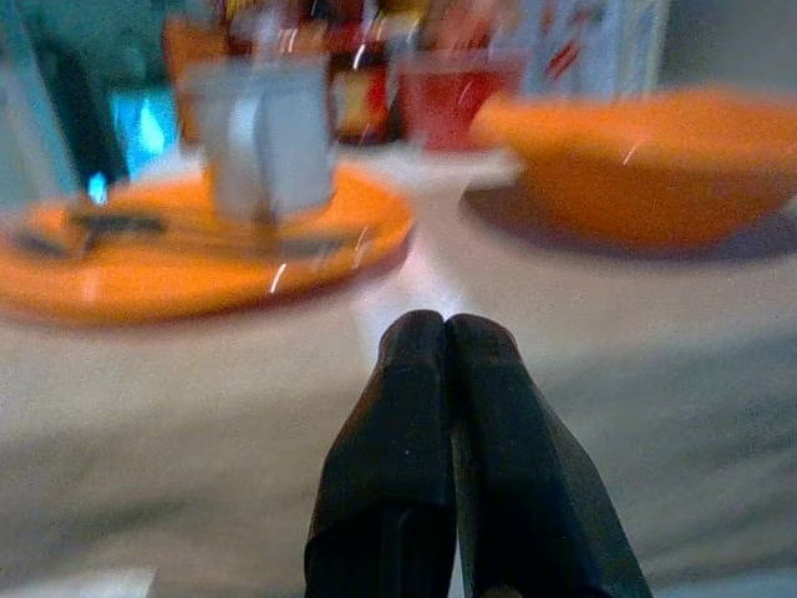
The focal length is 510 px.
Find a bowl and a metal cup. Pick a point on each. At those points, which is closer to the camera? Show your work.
Bowl: at (452, 105), depth ≈ 45.3 cm
Metal cup: at (258, 111), depth ≈ 26.9 cm
Comparison: 26.9 < 45.3
Closer to the camera: metal cup
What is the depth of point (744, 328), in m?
0.18
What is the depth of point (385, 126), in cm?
50.2
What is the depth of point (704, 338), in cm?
17.9
